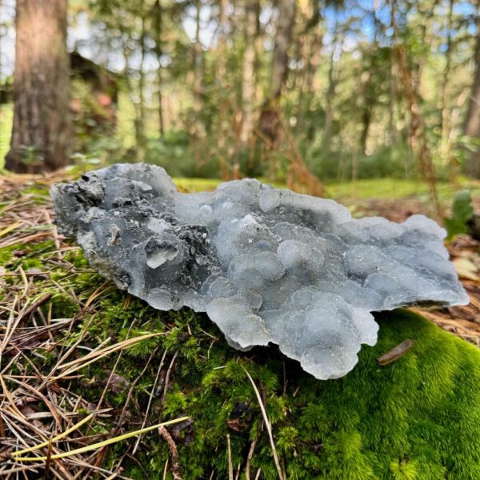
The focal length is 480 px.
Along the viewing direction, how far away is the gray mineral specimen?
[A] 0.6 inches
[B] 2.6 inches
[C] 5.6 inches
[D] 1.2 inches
C

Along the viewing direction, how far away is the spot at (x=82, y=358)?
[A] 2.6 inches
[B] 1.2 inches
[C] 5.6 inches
C

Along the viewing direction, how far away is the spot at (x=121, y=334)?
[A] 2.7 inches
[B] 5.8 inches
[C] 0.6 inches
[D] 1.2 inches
B

